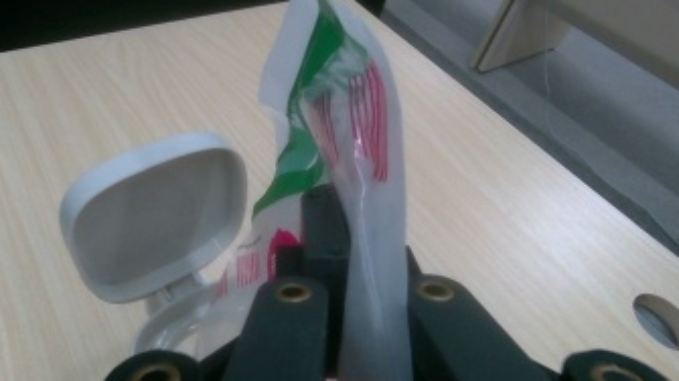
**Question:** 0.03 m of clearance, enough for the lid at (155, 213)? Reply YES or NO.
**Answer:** NO

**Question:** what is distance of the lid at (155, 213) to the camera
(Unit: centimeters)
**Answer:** 17.1 cm

